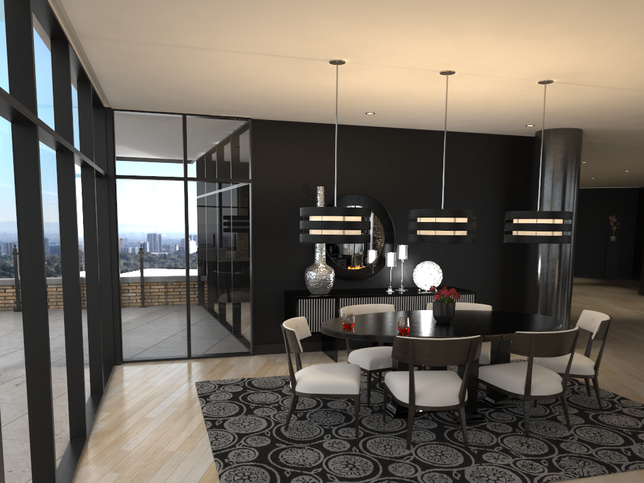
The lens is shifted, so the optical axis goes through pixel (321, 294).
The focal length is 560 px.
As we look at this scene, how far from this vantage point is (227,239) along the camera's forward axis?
6.37m

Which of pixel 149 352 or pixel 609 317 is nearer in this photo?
pixel 609 317

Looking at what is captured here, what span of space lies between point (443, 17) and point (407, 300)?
3670mm

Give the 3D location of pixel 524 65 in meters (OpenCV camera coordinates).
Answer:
(1.50, -1.70, 4.11)

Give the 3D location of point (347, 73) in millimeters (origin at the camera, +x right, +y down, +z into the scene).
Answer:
(201, -1744, 4372)

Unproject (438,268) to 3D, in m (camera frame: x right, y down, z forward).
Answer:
(1.38, -0.31, 6.58)

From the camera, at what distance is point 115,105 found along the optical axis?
5.65 metres

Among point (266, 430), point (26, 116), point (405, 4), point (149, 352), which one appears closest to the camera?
point (26, 116)

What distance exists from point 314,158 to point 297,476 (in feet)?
13.6

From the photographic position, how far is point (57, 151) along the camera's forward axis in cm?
343

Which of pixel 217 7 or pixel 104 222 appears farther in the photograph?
pixel 104 222

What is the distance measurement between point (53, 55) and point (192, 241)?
3.01 meters

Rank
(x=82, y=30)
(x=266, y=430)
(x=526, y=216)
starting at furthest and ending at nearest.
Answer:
(x=526, y=216) > (x=266, y=430) > (x=82, y=30)

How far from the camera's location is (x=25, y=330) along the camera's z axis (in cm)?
256

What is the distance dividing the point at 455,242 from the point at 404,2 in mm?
1802

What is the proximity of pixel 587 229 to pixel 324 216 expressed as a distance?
50.9 ft

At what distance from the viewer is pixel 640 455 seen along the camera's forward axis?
3.77 m

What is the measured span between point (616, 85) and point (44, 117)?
438 cm

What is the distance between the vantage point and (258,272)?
21.4ft

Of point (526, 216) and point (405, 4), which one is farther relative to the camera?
point (526, 216)

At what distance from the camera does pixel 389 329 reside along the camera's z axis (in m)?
4.19

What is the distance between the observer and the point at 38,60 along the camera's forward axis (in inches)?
117

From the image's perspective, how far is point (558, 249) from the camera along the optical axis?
6867mm
